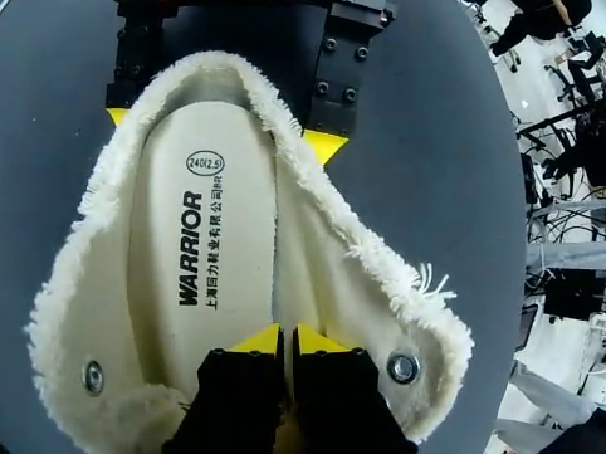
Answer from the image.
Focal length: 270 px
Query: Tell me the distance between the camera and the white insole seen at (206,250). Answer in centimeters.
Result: 10.7
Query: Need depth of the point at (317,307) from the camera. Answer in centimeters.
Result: 10.1
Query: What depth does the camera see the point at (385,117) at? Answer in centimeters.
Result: 15.7
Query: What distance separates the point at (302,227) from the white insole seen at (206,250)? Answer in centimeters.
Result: 4.2
